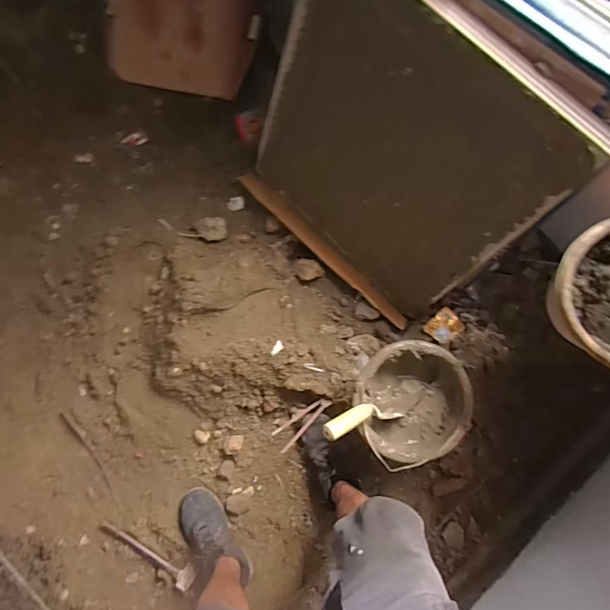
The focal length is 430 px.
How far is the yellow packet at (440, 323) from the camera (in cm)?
110.9
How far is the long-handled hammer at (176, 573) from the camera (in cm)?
111.4
